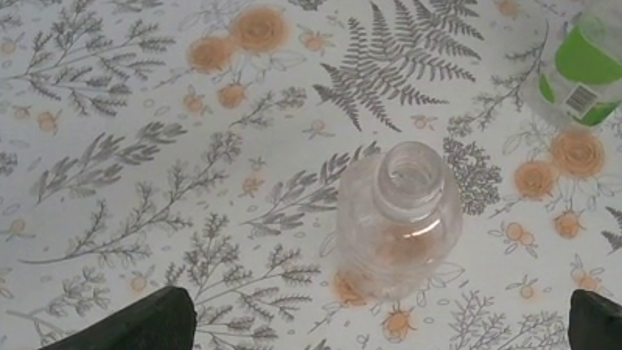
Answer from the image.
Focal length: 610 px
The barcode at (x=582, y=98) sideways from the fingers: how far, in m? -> Right 0.133 m.
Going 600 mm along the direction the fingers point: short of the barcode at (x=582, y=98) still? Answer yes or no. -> No.
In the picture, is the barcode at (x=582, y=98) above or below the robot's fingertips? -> Above.
